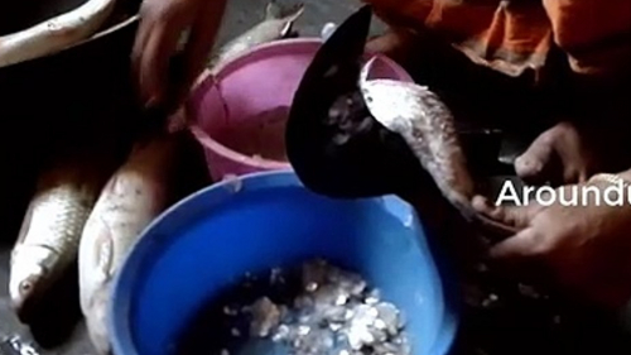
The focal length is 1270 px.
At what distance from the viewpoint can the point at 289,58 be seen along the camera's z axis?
4.93 feet

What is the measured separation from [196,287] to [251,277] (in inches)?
2.5

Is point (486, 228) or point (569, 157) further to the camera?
point (569, 157)

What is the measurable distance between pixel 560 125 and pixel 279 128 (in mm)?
322

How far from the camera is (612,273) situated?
114cm

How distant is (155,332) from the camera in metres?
1.26

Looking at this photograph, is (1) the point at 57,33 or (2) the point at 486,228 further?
(1) the point at 57,33

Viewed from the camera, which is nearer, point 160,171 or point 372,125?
point 372,125

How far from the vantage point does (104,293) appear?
1319mm

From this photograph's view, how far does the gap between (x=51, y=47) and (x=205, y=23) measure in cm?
19

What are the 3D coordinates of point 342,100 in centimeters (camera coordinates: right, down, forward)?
(2, -7, 117)

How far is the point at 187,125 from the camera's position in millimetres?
1438

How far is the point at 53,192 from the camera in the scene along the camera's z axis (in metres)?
1.46

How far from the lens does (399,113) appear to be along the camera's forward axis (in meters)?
1.15

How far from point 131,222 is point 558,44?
0.49 m

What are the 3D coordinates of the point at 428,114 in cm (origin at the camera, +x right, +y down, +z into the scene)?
(10, -6, 115)

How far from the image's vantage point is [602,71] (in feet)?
4.17

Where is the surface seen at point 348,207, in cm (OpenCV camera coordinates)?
(3, 3, 130)

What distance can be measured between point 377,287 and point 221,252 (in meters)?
0.17

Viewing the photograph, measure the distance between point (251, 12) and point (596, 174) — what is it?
66 cm

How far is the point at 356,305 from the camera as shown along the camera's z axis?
131 cm
